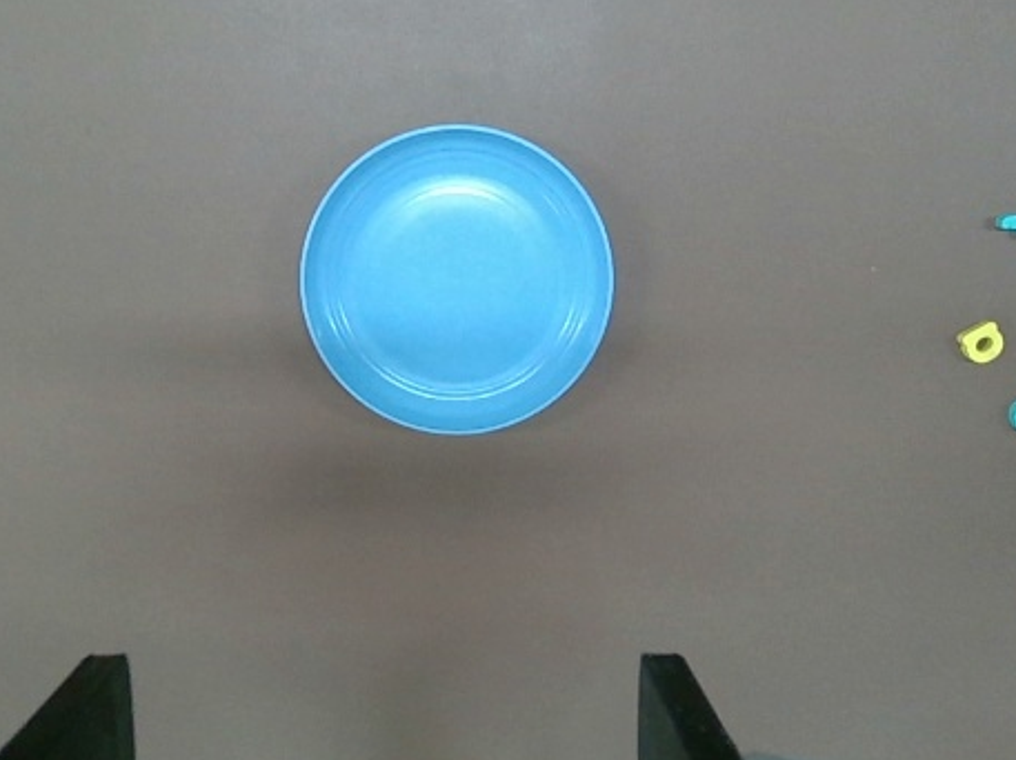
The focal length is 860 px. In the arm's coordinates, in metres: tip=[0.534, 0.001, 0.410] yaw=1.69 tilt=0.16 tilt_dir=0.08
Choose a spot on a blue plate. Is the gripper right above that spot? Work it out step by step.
Blue plate: at (459, 261)
Going straight down, the gripper lands at: (429, 286)
Gap right in the picture ≈ 0.019 m
Gap up in the picture ≈ 0.017 m
Picture right, in the arm's axes = (cos(yaw), sin(yaw)) = (cos(1.69), sin(1.69)) = (-0.119, 0.993)
Picture up, in the arm's axes = (-sin(yaw), cos(yaw)) = (-0.993, -0.119)
Move = gap right × picture right + gap up × picture up = 0.019 × (-0.119, 0.993) + 0.017 × (-0.993, -0.119) = (-0.019, 0.017) m
Target = tip + move = (0.534, 0.001) + (-0.019, 0.017) = (0.515, 0.018) m
Length of the move = √((-0.019)² + 0.017²) = 0.025 m
Lined up (within 0.02 m)? 0.025 ≥ 0.02, so no
